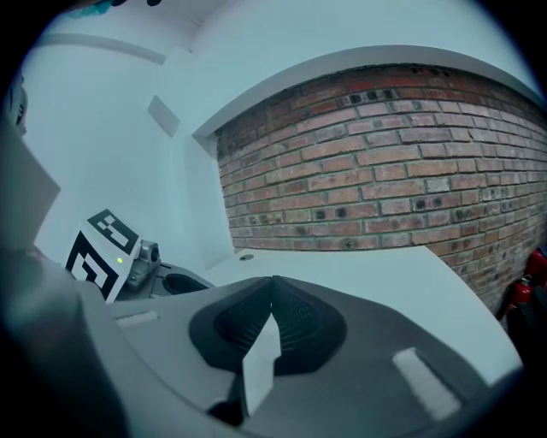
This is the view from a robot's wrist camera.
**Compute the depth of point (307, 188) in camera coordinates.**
485 millimetres

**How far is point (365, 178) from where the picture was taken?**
379 millimetres

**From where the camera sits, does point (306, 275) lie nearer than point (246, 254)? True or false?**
true

